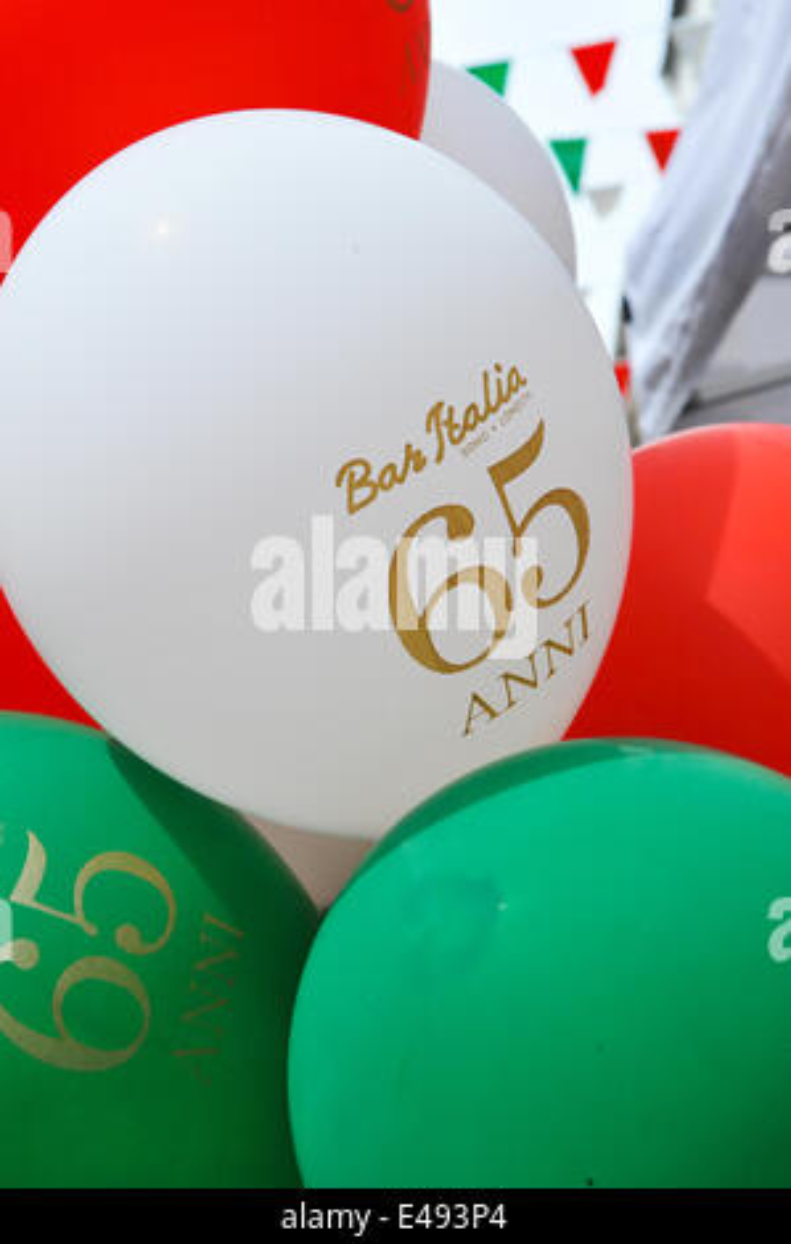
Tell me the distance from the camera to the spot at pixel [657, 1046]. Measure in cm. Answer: 49.1
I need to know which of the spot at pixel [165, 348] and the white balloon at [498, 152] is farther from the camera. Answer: white balloon at [498, 152]
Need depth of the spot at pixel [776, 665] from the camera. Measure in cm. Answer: 65.6
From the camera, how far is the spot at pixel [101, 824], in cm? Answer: 57.1
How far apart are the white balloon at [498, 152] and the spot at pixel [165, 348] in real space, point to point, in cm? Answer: 35.0
